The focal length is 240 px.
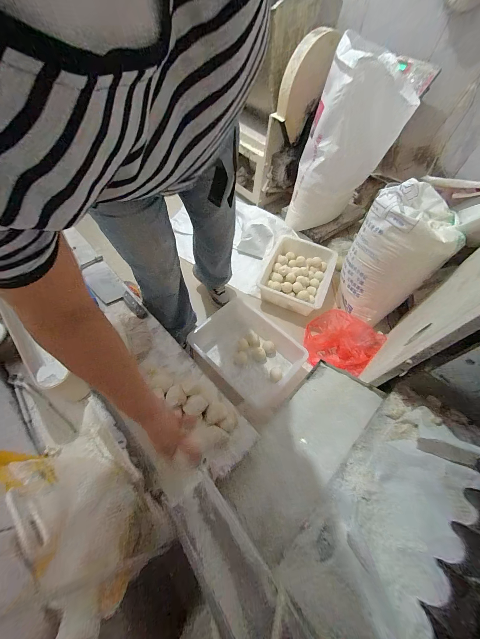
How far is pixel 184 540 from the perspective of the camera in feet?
1.52

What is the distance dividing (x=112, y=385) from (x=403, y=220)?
39.72 inches

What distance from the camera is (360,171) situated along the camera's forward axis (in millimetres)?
1148

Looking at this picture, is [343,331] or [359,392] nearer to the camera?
[359,392]

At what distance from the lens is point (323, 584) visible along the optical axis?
426mm

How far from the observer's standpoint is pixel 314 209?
1323 mm

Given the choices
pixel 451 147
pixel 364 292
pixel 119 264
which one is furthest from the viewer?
pixel 451 147

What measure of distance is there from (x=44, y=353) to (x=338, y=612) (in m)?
0.76

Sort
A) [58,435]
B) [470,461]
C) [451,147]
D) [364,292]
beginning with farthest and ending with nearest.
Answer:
[451,147] → [364,292] → [58,435] → [470,461]

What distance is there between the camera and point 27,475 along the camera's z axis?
1.245 feet

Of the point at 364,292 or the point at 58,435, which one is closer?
the point at 58,435

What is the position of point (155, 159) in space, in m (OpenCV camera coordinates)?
(-0.081, -0.153, 0.234)

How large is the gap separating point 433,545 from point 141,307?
0.85 metres

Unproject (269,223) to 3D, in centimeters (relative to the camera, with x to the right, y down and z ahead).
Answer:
(16.3, -52.6, 134.4)

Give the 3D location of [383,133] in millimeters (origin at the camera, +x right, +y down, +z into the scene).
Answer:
(593, -768, 1011)

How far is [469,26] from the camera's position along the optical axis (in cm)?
91.8

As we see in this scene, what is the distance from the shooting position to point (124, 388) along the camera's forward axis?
400mm

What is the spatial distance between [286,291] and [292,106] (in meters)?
0.87

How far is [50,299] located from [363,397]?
745 mm

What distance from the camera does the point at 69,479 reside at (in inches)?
16.89

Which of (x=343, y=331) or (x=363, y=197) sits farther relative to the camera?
(x=363, y=197)

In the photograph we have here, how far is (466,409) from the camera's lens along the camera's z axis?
51.1cm

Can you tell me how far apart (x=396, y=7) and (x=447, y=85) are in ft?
1.24
